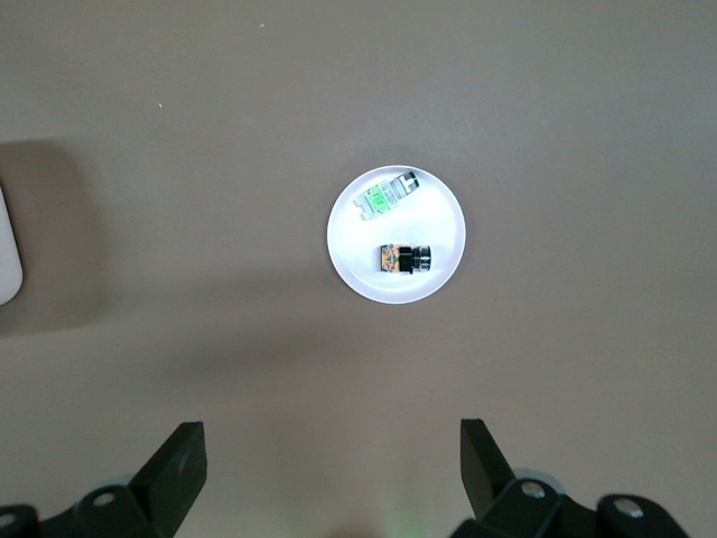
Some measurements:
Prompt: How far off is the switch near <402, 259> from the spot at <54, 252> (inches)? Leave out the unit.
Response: 18.8

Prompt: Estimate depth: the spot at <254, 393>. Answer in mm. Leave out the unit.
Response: 624

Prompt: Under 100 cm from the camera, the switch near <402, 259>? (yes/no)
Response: Yes.

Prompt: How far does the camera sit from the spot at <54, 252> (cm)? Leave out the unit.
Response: 59.0

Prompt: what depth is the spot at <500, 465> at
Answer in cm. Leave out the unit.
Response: 11.6

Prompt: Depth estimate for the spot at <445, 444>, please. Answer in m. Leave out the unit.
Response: 0.639

